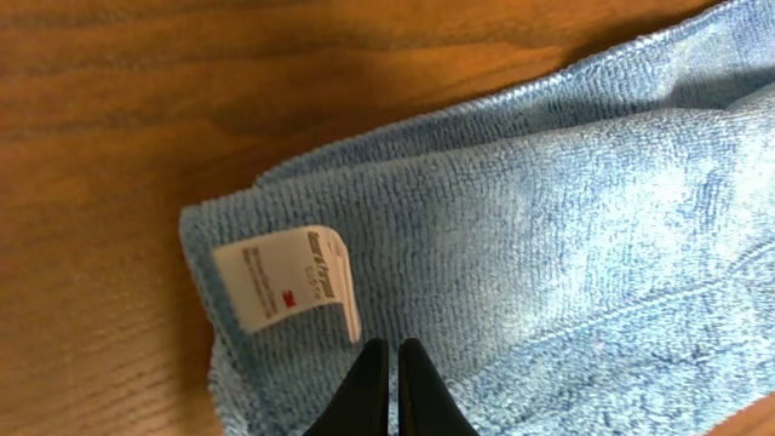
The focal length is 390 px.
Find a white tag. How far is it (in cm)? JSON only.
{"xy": [286, 274], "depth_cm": 8.6}
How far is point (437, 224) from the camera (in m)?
0.095
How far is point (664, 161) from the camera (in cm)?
10.6
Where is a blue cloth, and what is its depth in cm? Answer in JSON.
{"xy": [550, 213], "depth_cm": 10.2}
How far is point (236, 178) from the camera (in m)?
0.105
